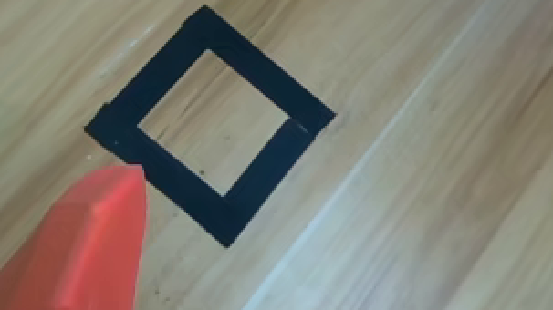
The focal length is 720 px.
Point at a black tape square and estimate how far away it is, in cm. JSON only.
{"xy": [205, 31], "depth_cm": 42.3}
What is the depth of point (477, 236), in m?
0.43
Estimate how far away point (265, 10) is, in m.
0.43
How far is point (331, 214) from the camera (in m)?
0.41
